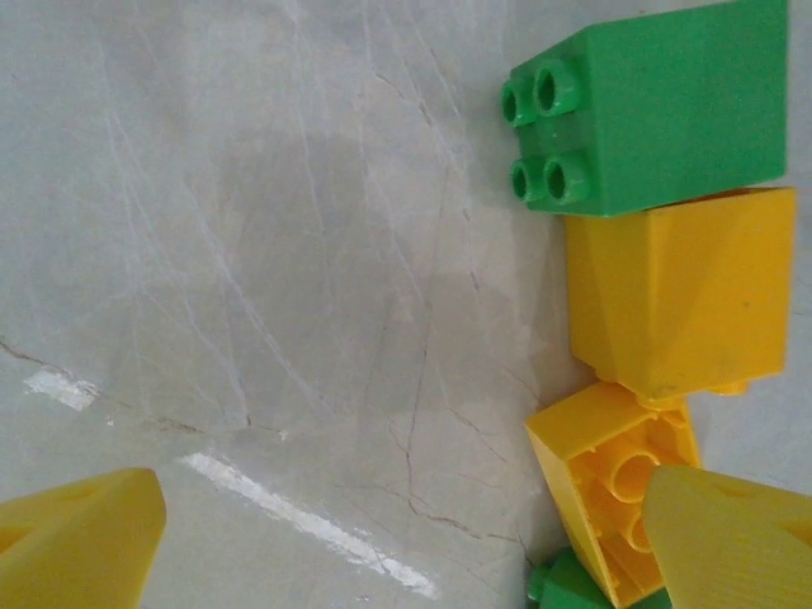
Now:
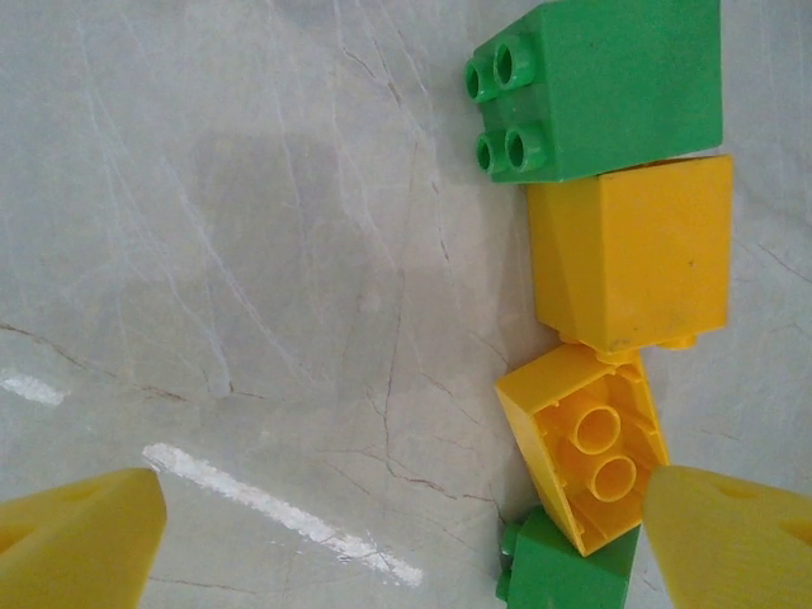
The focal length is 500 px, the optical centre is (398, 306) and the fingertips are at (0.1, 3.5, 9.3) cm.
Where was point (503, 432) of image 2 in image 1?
[532, 470]
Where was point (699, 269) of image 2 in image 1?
[755, 311]
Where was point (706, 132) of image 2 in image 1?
[767, 163]
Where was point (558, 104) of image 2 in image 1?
[605, 133]
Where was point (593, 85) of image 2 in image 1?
[644, 113]
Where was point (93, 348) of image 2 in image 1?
[108, 378]
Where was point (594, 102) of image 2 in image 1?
[645, 131]
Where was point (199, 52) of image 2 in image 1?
[222, 74]
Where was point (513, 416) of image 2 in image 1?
[544, 457]
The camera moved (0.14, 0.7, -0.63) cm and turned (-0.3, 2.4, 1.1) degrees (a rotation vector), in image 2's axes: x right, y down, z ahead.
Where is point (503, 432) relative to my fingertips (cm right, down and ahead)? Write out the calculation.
Same point in image 1: (532, 470)
Lens distortion: small
Without the rotation = (532, 470) rotated by (0.3, -2.4, -1.1) degrees = (513, 463)
Shift in y = 463 - 432 = 31 px
Pixels from centre = 463 - 306 = 157 px
Depth = (focal length * move down - pixels from centre * move ahead) / shift = (500 * 0.7 - 157 * (-0.63)) / 31 = (350 - (-98.91)) / 31 = 448.91 / 31 = 14.5 cm
Right of the camera = (x - centre x) * depth / focal length = (503 - 398) * 14.5 / 500 = 3.0 cm
Down from the camera = (y - centre y) * depth / focal length = (432 - 306) * 14.5 / 500 = 3.7 cm
Offset = (right, down, depth) - fingertips = (3.0, 3.7, 14.5) - (0.1, 3.5, 9.3) = (2.9, 0.2, 5.2) cm
Would closing now pinch that exact spot? no
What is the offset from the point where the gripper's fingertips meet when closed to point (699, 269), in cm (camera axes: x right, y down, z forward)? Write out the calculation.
Same point in image 1: (755, 311)
Lens distortion: small
Without the rotation = (755, 311) rotated by (0.3, -2.4, -1.1) degrees = (724, 302)
Shift in y = 302 - 269 = 33 px
Pixels from centre = 302 - 306 = -4 px
Depth = (focal length * move down - pixels from centre * move ahead) / shift = (500 * 0.7 - (-4) * (-0.63)) / 33 = (350 - 2.52) / 33 = 347.48 / 33 = 10.5 cm
Right of the camera = (x - centre x) * depth / focal length = (699 - 398) * 10.5 / 500 = 6.3 cm
Down from the camera = (y - centre y) * depth / focal length = (269 - 306) * 10.5 / 500 = -0.8 cm
Offset = (right, down, depth) - fingertips = (6.3, -0.8, 10.5) - (0.1, 3.5, 9.3) = (6.2, -4.3, 1.2) cm
Would closing now pinch that exact spot? no
